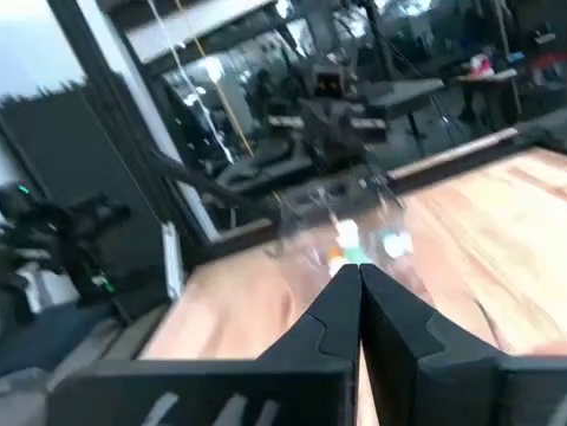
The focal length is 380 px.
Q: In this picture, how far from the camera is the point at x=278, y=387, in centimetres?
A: 3.5 cm
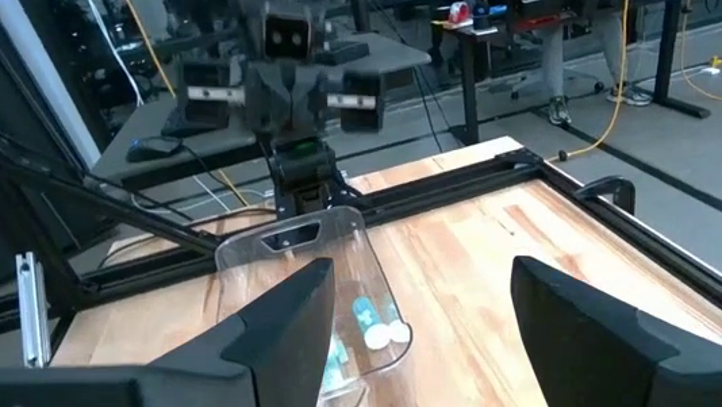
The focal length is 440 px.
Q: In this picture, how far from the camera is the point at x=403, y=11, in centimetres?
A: 343.6 cm
